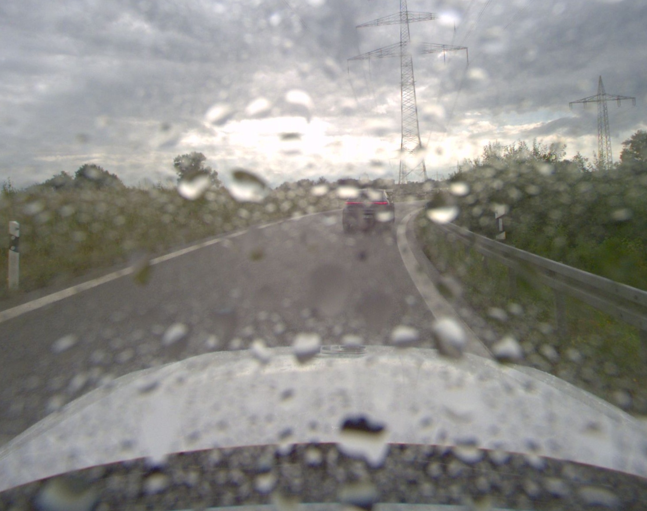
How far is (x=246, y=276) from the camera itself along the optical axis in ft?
24.2

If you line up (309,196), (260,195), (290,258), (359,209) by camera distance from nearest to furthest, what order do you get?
(290,258)
(359,209)
(260,195)
(309,196)

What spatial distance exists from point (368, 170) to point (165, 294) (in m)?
9.28

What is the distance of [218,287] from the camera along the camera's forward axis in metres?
6.69

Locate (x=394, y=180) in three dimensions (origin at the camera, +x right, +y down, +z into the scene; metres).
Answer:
(2.37, -2.50, 14.15)

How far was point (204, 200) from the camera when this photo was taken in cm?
2466

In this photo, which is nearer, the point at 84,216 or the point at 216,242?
the point at 216,242

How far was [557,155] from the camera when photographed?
52.9ft

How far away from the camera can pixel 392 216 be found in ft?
47.1

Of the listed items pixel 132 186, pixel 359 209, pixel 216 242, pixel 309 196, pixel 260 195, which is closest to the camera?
pixel 216 242

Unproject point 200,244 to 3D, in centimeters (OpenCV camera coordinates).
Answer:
(-326, -31, 1133)

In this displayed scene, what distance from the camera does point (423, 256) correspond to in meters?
9.68

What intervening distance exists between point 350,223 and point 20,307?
10330 millimetres

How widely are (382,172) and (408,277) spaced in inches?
292

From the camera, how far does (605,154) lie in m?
12.8

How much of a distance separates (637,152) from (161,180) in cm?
2513

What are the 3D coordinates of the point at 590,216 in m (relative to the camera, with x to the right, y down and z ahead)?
(7.78, -1.17, 12.40)

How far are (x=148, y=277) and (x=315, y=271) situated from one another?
2.90 m

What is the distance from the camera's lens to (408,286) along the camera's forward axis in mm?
6815

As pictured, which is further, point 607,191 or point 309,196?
point 309,196

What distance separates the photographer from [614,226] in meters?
12.3

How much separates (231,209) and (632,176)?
65.3ft

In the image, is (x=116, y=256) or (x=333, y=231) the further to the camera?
(x=333, y=231)
